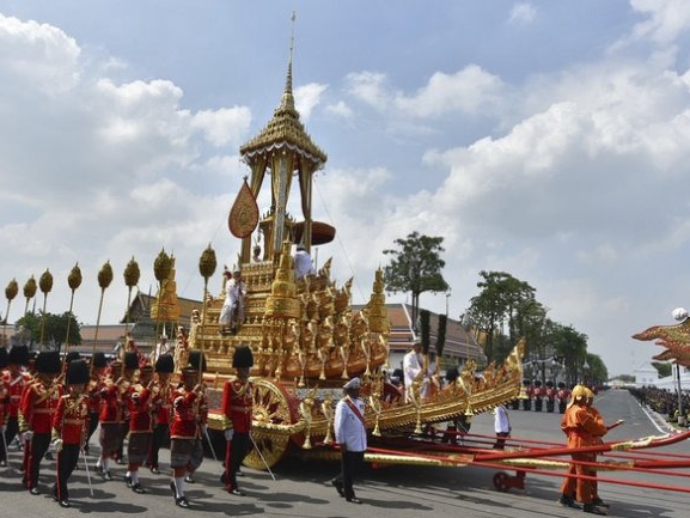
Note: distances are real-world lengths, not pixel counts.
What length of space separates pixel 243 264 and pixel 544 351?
52.3 metres

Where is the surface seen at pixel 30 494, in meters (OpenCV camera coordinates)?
(-3.85, 2.89, 6.25)

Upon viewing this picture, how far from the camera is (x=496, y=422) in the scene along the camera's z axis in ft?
30.8

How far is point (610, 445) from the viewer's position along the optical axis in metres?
5.93

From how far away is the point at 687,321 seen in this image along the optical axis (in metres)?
5.11

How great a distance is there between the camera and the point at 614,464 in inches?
215

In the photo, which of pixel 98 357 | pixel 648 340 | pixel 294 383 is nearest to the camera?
pixel 648 340

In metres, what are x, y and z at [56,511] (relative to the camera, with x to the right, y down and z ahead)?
(-3.15, 2.76, 5.59)

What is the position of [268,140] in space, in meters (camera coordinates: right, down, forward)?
(-1.86, -2.86, 12.58)

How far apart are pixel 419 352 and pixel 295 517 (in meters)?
5.21

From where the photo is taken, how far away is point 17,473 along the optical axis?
744 cm

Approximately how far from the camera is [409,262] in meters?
35.6

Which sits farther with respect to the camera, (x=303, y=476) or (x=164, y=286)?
(x=164, y=286)

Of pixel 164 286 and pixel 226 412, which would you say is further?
pixel 164 286

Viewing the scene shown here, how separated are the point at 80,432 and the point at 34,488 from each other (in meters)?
0.97

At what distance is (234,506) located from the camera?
6123mm

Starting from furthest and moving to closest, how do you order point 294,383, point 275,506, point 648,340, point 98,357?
point 98,357 → point 294,383 → point 275,506 → point 648,340

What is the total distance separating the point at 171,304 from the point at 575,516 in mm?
8718

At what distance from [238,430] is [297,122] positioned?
27.5ft

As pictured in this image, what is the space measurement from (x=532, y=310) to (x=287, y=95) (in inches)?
1282

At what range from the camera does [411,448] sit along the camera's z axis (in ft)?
27.4

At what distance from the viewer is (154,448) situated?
821 cm
